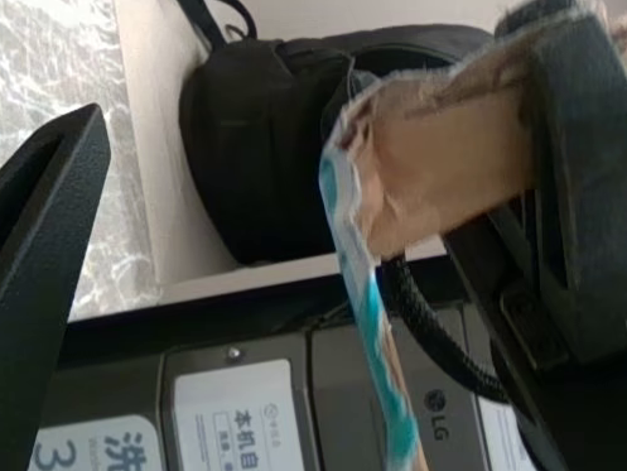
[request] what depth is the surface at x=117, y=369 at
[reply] Roughly 73.9cm
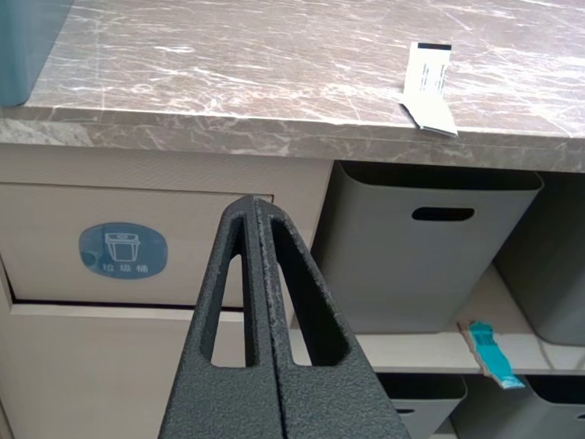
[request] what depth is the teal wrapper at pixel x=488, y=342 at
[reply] Roughly 86.4cm
